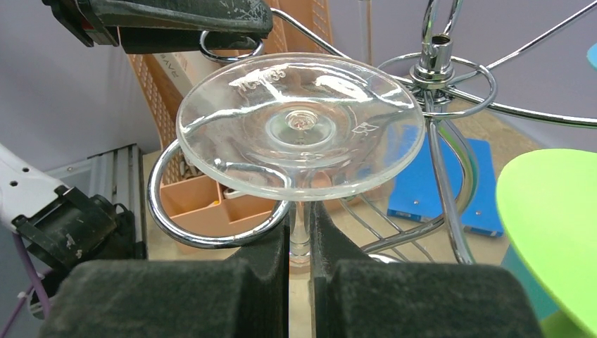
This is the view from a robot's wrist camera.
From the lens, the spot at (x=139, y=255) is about 46 centimetres away.
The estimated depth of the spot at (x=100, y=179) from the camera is 59 centimetres.
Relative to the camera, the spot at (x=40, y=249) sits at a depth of 32 centimetres.
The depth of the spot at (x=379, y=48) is 74 centimetres.
